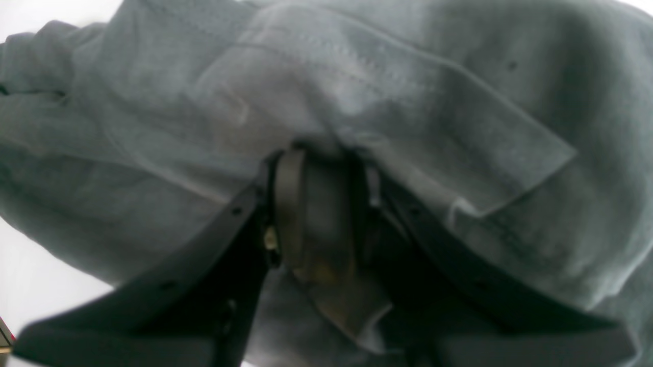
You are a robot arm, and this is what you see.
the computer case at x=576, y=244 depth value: Computer case not found
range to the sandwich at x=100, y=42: Not visible
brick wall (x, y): Not in the image
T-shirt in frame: Yes
